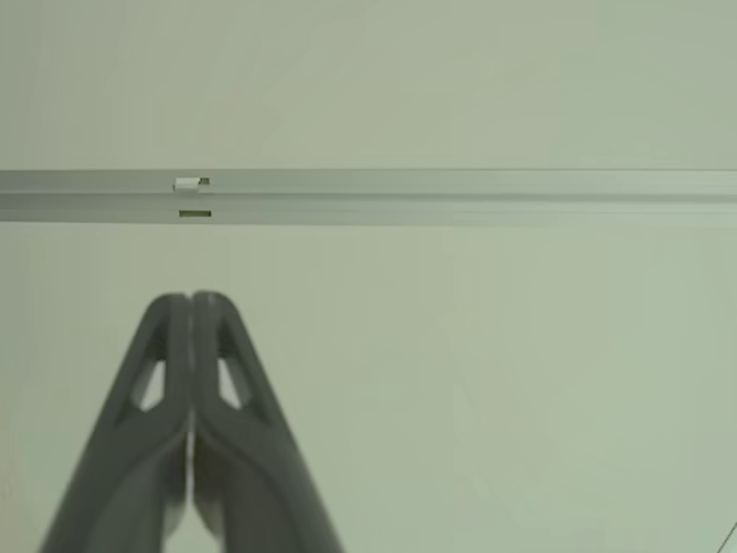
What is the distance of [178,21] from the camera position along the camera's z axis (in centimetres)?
60.2

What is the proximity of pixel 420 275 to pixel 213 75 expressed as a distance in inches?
12.25

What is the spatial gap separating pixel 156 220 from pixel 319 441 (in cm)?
37.7

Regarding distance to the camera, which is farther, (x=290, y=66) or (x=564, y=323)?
(x=564, y=323)

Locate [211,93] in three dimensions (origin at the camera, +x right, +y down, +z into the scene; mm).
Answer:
(-136, -163, 644)

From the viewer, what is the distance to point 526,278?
0.83 m

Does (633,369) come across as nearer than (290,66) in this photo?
No

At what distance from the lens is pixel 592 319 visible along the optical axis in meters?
0.87

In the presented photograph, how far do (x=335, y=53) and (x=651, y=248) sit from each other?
0.39 meters

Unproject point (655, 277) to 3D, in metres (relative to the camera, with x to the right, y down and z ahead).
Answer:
(0.286, 0.001, 0.852)

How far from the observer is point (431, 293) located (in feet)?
2.71

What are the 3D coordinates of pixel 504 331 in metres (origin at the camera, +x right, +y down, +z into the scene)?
(0.143, 0.060, 0.869)

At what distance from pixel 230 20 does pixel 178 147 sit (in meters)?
0.13

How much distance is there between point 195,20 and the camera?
1.976 feet

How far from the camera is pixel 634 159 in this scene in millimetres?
739

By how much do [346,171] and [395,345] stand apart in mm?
242

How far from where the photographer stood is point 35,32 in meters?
0.59

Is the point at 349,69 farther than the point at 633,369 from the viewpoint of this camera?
No

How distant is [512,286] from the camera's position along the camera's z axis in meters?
0.83

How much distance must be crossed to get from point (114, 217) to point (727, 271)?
62.7cm

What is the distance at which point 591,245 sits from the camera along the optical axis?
81.8 centimetres
